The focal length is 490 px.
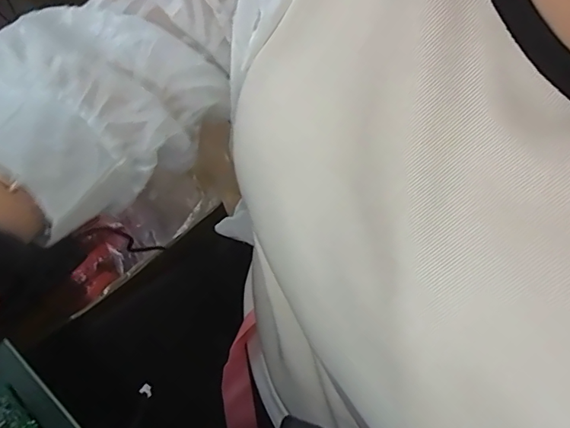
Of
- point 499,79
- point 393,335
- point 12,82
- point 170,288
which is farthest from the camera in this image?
point 170,288

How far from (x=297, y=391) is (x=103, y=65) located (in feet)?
0.719

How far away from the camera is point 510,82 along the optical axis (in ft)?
0.494

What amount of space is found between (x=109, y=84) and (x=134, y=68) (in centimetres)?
2.4

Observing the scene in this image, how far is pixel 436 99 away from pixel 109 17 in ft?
0.634

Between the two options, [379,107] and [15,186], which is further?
[15,186]

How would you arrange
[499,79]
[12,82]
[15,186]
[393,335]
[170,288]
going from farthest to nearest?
[170,288]
[12,82]
[15,186]
[393,335]
[499,79]

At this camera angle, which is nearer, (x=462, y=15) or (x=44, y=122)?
(x=462, y=15)

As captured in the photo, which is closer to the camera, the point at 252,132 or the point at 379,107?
the point at 379,107

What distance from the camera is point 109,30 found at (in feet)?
0.876

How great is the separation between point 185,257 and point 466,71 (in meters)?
0.462

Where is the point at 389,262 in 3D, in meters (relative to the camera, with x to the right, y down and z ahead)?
(0.037, 0.017, 0.175)

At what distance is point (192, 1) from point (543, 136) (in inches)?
8.14

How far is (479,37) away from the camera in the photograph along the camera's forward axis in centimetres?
15.6

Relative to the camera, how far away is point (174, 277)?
550 millimetres

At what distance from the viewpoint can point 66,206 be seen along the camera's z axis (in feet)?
0.748

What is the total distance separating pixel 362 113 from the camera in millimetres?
184

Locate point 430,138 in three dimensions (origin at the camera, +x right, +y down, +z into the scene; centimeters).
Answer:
(4.8, -2.5, 16.5)

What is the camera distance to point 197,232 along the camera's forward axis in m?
0.608

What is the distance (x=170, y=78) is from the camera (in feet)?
0.923

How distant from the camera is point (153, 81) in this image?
0.274 m

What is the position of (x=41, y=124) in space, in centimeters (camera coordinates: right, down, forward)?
(-11.8, -4.3, 22.7)

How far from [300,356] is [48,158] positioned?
0.578ft
